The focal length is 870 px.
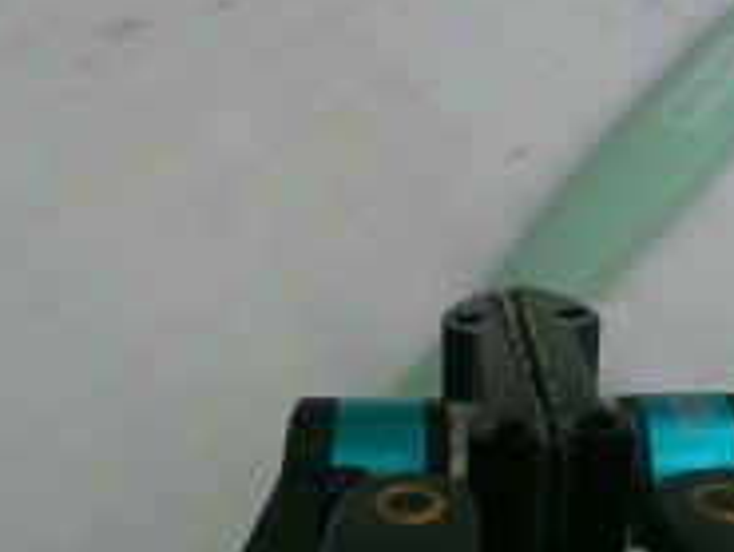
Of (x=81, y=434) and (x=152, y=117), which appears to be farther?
(x=152, y=117)

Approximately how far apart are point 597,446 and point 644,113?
3.46 inches

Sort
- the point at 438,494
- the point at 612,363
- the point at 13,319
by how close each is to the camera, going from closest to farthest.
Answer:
the point at 438,494
the point at 612,363
the point at 13,319

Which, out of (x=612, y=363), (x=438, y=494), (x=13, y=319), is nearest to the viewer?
(x=438, y=494)

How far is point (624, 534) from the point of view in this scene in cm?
7.3

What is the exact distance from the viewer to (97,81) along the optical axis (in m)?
0.168

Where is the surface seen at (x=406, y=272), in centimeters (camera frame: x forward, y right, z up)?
(13.6, 0.7, 0.0)

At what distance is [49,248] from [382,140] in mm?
59

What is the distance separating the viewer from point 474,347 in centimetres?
8.8

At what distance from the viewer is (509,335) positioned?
88 mm

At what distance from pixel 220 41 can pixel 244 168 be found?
3.2cm

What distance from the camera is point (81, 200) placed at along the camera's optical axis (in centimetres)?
15.4

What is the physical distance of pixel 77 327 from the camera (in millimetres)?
140

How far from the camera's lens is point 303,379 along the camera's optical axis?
0.129 meters

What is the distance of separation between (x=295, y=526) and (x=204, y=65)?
11.4cm

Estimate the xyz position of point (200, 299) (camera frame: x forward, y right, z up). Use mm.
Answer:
(139, -26, -4)

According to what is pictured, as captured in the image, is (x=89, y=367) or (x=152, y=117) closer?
(x=89, y=367)

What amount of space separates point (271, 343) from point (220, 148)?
4.1cm

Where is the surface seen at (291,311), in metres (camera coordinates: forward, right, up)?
(0.135, -0.011, -0.006)

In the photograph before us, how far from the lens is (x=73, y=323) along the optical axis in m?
0.140

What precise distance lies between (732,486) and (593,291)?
0.210 ft

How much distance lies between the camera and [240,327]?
135 mm

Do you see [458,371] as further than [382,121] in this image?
No
